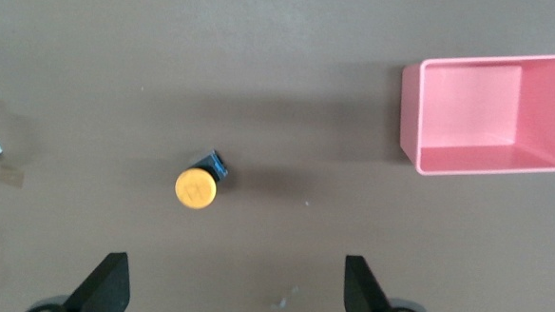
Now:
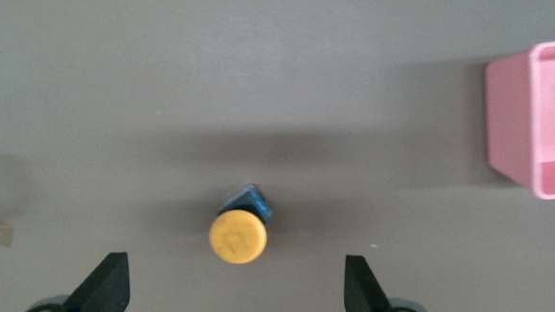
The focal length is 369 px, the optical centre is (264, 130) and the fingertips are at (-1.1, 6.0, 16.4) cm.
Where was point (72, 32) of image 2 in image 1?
[72, 19]
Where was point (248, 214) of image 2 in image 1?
[205, 173]
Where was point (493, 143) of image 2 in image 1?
[402, 129]
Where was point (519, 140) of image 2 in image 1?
[412, 129]
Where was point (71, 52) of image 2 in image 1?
[72, 35]
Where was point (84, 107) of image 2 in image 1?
[81, 79]
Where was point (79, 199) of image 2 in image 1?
[76, 154]
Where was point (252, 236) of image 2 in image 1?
[206, 189]
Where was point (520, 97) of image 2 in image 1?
[414, 97]
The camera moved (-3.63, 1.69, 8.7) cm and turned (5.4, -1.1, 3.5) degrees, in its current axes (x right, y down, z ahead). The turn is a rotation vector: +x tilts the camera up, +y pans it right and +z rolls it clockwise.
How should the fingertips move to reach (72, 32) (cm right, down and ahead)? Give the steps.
Same point in image 1: (72, 19)
Lens distortion: small
With the camera's turn undone = (72, 19) rotated by (-5.4, 1.1, -3.5) degrees = (80, 68)
Parallax in y = 68 - 32 = 36 px
Pixels from centre = 68 - 130 = -62 px
Depth = (focal length * move down - pixels from centre * move ahead) / parallax = (369 * 1.69 - (-62) * 8.7) / 36 = (623.61 - (-539.4)) / 36 = 1163.01 / 36 = 32.3 cm
Right of the camera ≈ -17.0 cm
Down from the camera ≈ -8.6 cm
Offset = (right, down, depth) - fingertips = (-17.0, -8.6, 32.3) - (-1.1, 6.0, 16.4) = (-15.9, -14.6, 15.9) cm
Between the fingers? no
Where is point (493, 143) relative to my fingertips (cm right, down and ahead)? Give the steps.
Same point in image 1: (402, 129)
Lens distortion: small
With the camera's turn undone = (402, 129) rotated by (-5.4, 1.1, -3.5) degrees = (411, 155)
Parallax in x = 411 - 493 = -82 px
Pixels from centre = 411 - 264 = 147 px
Depth = (focal length * move right - pixels from centre * move ahead) / parallax = (369 * (-3.63) - 147 * 8.7) / (-82) = (-1339.47 - 1278.9) / (-82) = -2618.37 / (-82) = 31.9 cm
Right of the camera ≈ 20.0 cm
Down from the camera ≈ 1.1 cm
Offset = (right, down, depth) - fingertips = (20.0, 1.1, 31.9) - (-1.1, 6.0, 16.4) = (21.1, -4.9, 15.5) cm
Between the fingers? no
